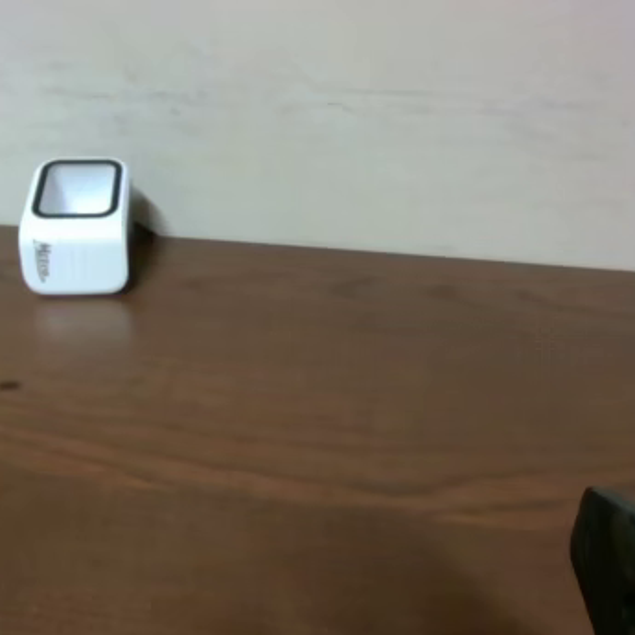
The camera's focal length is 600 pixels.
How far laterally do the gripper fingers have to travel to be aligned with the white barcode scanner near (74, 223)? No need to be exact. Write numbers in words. Left six inches
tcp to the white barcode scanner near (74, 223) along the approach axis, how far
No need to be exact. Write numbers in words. Sixteen inches
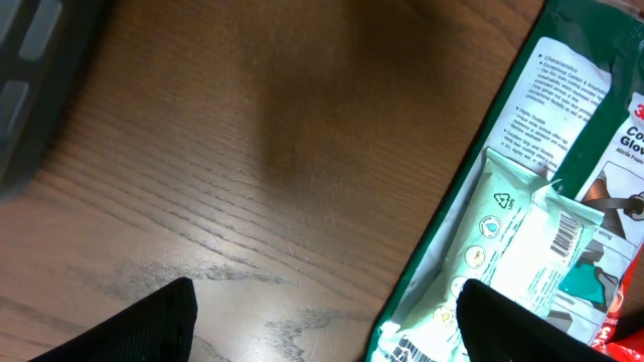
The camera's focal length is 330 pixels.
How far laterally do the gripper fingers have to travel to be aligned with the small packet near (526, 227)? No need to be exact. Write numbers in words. Right five inches
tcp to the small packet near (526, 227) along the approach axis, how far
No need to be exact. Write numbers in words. Three inches
